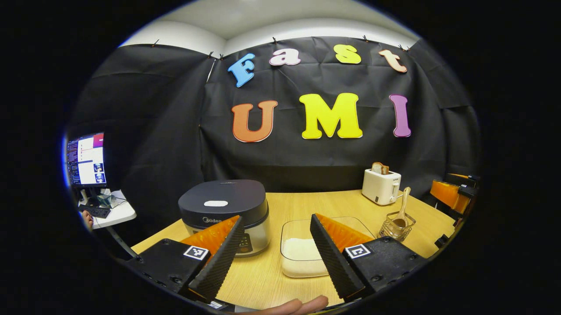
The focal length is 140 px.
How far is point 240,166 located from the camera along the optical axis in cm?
86.3

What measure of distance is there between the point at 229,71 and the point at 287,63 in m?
0.467

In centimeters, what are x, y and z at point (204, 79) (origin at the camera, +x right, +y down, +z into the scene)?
(-62.9, -76.3, 86.0)

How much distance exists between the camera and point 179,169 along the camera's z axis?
767 millimetres

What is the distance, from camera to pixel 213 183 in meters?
0.388

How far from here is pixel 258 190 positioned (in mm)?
344

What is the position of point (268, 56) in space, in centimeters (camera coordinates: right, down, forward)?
(-8.0, -87.1, 76.6)

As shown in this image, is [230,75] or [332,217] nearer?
[332,217]

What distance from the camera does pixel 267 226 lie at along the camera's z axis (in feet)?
0.921

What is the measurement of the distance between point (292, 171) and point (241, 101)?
2.083 feet

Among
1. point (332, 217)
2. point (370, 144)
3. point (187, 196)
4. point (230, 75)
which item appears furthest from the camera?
point (230, 75)

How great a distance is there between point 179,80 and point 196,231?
1.117m

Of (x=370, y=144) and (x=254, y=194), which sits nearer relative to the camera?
(x=254, y=194)

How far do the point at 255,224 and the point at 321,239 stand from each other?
18.0 cm

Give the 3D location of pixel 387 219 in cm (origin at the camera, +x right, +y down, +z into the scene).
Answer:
(28.7, 18.3, 25.1)

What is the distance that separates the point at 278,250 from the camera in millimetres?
290

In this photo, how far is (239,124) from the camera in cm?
85.6

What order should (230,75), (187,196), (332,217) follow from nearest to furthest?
(187,196), (332,217), (230,75)

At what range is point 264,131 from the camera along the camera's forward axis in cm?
81.7

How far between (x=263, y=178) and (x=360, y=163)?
57.3 centimetres

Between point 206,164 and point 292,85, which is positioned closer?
point 292,85

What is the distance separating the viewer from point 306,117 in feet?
2.417

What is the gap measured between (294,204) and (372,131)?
1.943 feet
